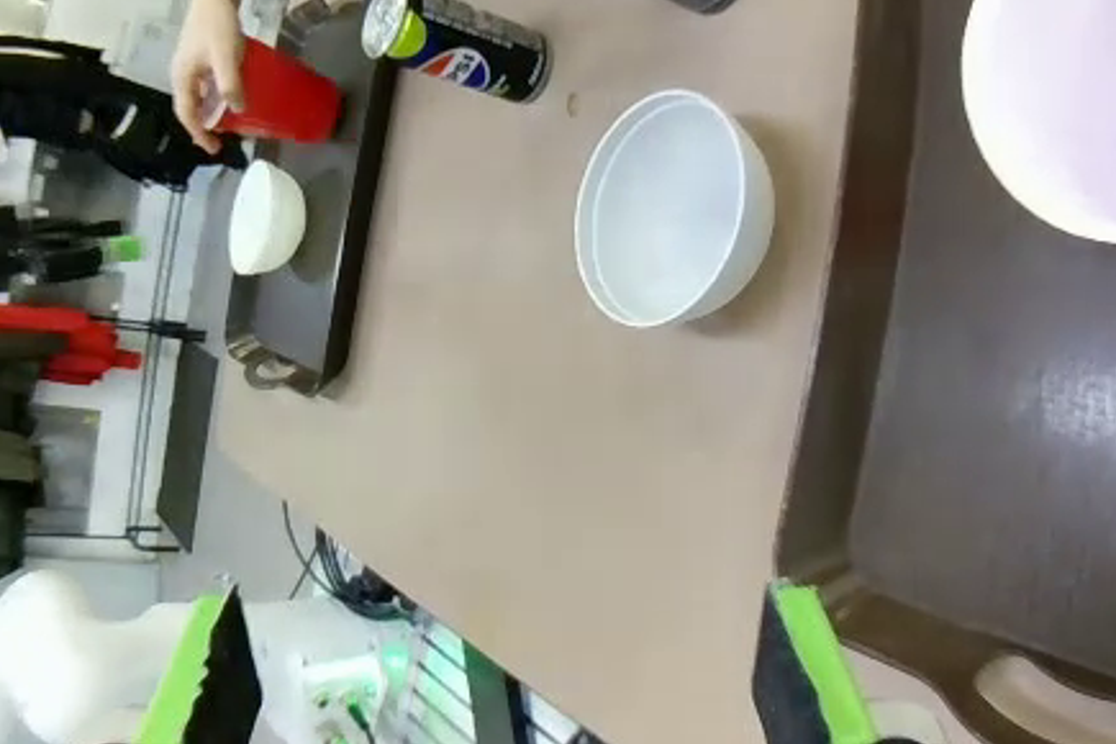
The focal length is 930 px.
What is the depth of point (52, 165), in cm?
333.0
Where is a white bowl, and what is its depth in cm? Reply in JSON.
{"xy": [676, 201], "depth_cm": 47.0}
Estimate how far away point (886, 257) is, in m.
0.361
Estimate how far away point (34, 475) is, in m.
2.975
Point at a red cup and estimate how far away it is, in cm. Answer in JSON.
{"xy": [293, 103], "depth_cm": 78.2}
